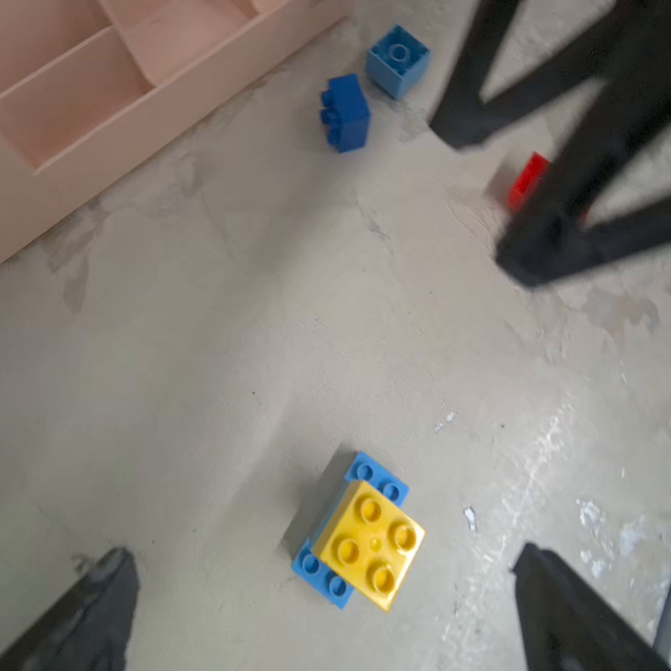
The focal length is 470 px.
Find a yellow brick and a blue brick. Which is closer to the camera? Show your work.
Yellow brick: at (369, 542), depth ≈ 17.5 cm
Blue brick: at (397, 59), depth ≈ 31.3 cm
Depths: 17.5 < 31.3
Answer: yellow brick
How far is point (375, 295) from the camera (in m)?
0.286
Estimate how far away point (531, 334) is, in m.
0.286
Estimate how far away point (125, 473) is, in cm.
24.8
